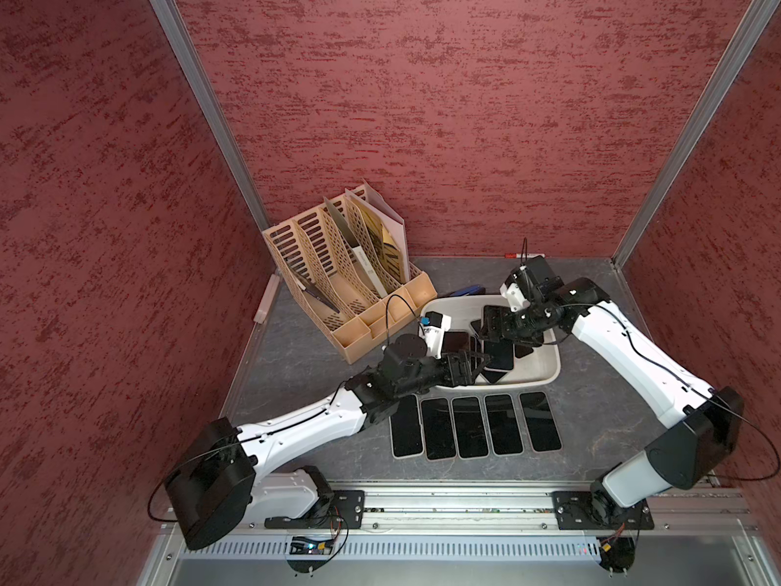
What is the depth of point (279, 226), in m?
0.932
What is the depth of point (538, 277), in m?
0.614
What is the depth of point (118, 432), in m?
0.632
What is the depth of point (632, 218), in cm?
113.7
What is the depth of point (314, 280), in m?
1.119
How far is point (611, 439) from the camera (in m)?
0.859
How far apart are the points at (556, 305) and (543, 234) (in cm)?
71.0
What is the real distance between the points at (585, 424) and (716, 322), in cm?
39.6
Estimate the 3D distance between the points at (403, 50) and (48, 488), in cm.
98.8
